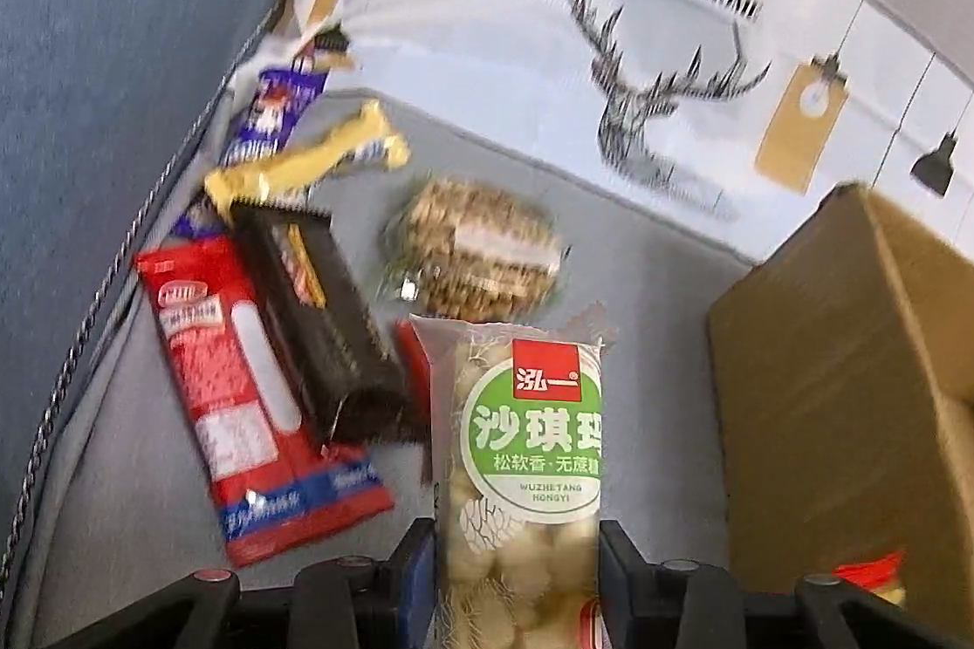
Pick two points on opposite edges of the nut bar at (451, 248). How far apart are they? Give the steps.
Physical size ≈ 8.7 cm
Edge pixels: (383, 236), (560, 268)
Apparent size = √((560 − 383)² + (268 − 236)²) = 180 px
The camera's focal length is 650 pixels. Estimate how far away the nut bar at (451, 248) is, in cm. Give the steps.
Distance from the camera = focal length × physical size ÷ apparent size = 650 × 8.7 ÷ 180 = 31.4 cm
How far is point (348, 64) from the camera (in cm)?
38.5
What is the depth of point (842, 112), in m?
0.495
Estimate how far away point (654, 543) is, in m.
0.286
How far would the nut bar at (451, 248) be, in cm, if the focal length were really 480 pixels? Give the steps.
Distance from the camera = focal length × physical size ÷ apparent size = 480 × 8.7 ÷ 180 = 23.2 cm
